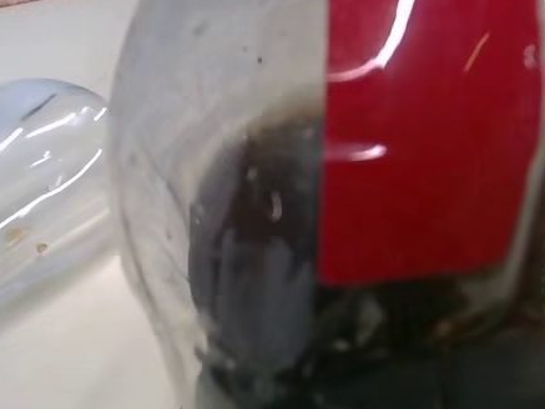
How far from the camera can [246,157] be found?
0.644ft

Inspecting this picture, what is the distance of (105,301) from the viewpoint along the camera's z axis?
19.0cm

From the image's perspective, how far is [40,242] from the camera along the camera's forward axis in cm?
19.0

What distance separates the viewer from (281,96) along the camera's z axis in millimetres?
212

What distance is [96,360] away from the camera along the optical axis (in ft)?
0.549

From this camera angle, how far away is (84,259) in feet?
0.634

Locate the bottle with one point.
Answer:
(400, 248)

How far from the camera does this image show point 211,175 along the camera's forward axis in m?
0.195

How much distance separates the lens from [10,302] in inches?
7.28
